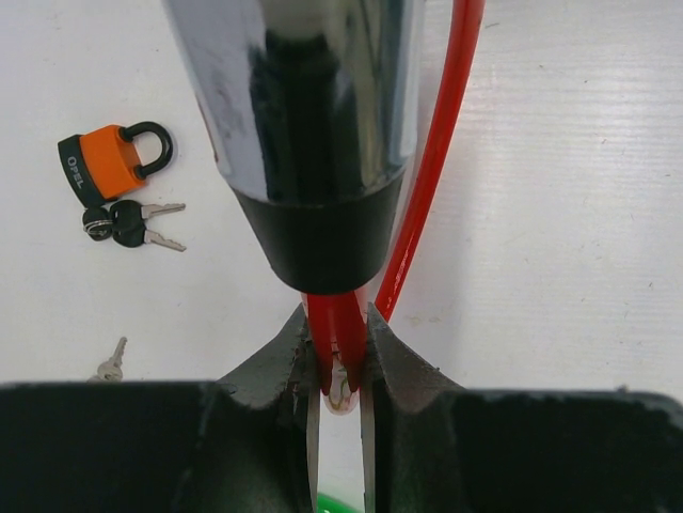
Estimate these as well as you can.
Q: Pick the farther one: point (x=35, y=331) or point (x=261, y=385).
Options: point (x=261, y=385) | point (x=35, y=331)
A: point (x=35, y=331)
Q: Work out how far point (x=465, y=264) is from point (x=59, y=313).
Options: 21.2 cm | 31.2 cm | 14.4 cm | 45.9 cm
A: 31.2 cm
Q: From the camera's point of view, is point (x=307, y=182) more than 12 cm away?
Options: No | Yes
A: No
